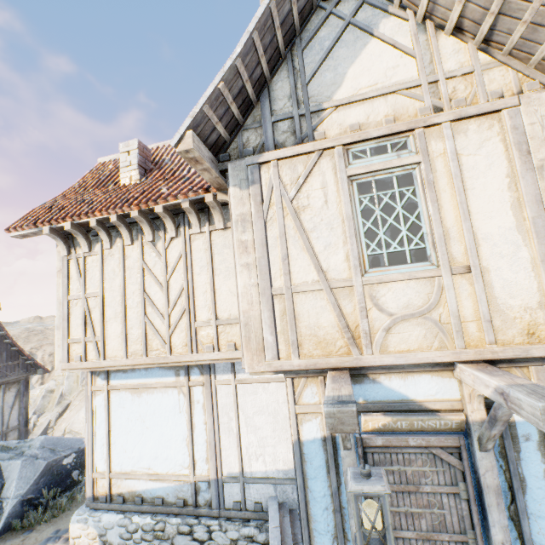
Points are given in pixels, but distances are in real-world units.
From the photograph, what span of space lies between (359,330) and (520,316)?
1.73 m

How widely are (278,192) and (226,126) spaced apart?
133 centimetres

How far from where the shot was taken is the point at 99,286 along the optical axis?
5.72 m

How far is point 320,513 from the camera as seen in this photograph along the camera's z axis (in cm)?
344

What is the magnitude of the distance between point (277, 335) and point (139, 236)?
3.78 m

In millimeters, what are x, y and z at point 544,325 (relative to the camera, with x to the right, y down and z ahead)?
(2964, 580, 2969)

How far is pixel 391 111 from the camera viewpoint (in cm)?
381

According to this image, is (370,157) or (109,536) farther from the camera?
(109,536)

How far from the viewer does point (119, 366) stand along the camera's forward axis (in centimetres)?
547

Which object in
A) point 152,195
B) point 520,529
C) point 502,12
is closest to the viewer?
point 520,529

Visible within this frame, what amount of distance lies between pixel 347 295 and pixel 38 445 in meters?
10.7

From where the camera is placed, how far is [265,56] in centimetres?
392

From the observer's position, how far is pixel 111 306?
5.61 m

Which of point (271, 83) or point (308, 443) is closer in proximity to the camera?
point (308, 443)

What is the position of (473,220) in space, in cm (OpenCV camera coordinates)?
(238, -61, 324)

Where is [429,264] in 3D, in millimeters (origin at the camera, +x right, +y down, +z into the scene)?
(1897, -98, 3291)

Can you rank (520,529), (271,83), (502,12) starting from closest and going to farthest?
(520,529)
(502,12)
(271,83)

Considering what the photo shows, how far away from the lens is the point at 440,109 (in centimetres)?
366

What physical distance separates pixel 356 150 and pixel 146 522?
25.1 ft

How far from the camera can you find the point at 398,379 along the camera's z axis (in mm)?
3408

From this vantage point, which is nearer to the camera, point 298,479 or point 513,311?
point 513,311

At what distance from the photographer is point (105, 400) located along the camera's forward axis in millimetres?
6062

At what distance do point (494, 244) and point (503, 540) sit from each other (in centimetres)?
318
